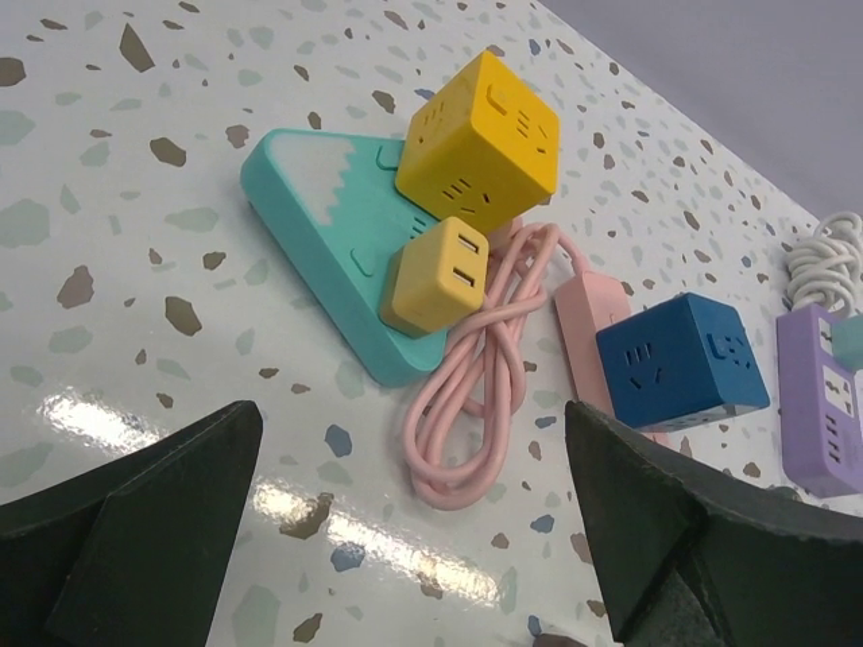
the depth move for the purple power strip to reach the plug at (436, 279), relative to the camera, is closer
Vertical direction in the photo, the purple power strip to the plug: up.
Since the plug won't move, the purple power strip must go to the left in the image to meet it.
